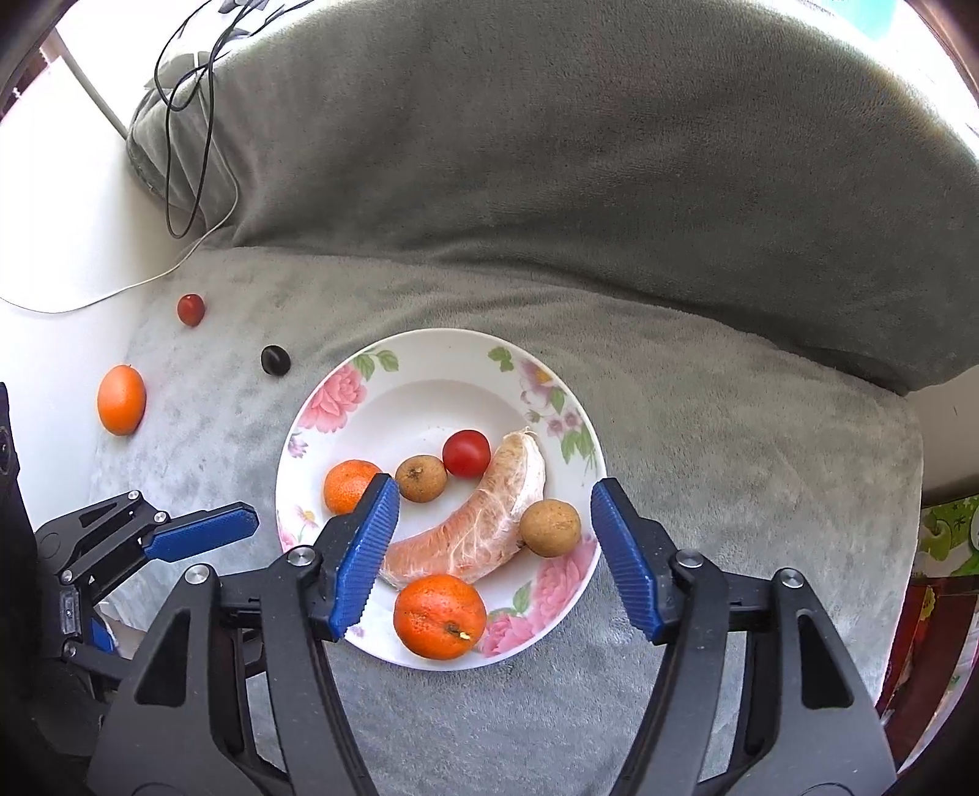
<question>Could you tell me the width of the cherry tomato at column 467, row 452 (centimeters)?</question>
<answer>About 2.5cm, judging by the image.</answer>
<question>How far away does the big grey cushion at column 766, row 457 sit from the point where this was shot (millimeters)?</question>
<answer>175mm from the camera.</answer>
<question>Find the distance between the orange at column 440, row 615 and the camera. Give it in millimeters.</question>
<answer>I'd estimate 134mm.</answer>
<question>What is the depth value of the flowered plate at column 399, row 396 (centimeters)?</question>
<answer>The camera is 21.3cm from the flowered plate at column 399, row 396.</answer>
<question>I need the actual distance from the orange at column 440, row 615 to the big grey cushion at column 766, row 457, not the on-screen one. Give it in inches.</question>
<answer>Estimated: 7.6in.</answer>
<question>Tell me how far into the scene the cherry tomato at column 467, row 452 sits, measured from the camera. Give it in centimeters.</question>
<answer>Roughly 18.6cm from the viewpoint.</answer>
